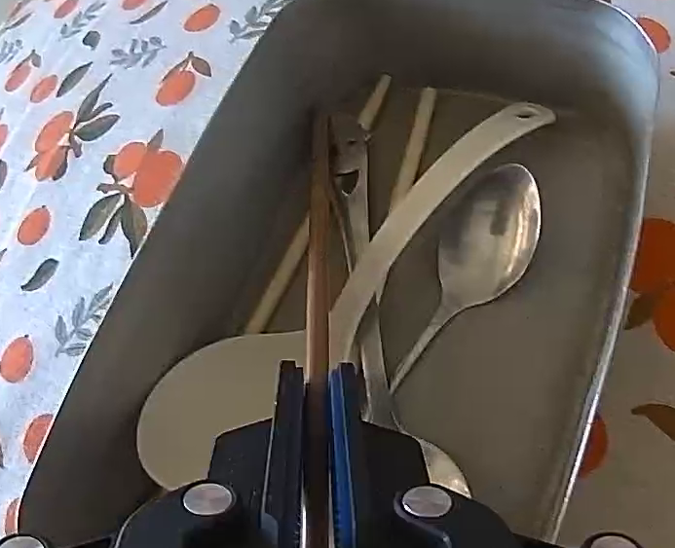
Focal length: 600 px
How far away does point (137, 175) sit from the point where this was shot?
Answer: 24.9 centimetres.
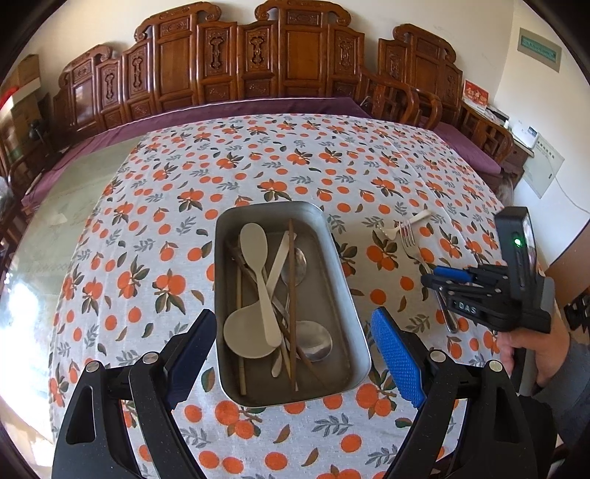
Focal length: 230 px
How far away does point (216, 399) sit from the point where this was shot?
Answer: 17.8 centimetres.
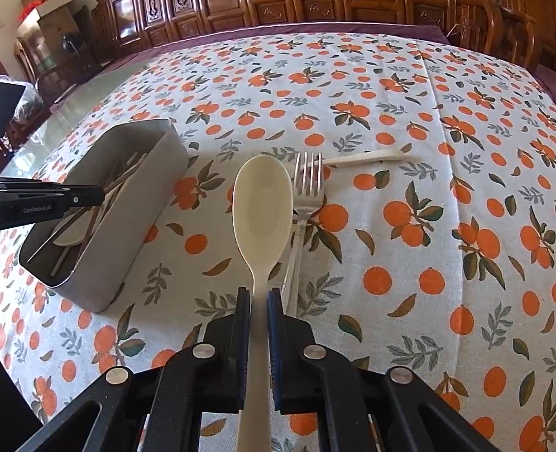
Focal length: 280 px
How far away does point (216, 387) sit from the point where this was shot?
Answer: 6.7 centimetres.
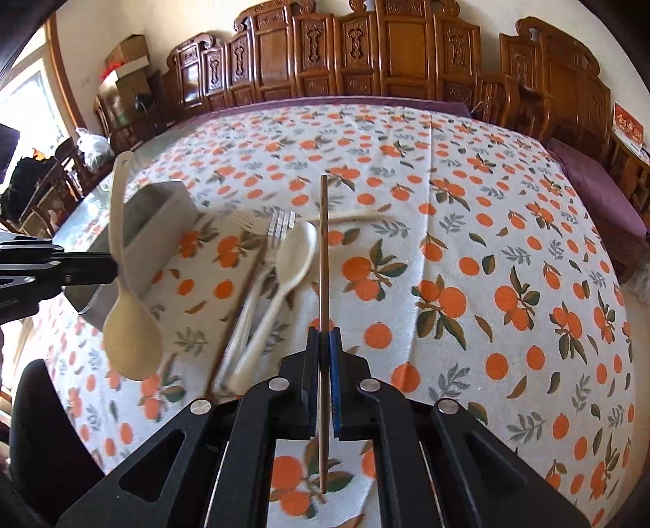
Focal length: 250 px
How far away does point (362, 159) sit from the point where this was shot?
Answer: 33.3 centimetres.
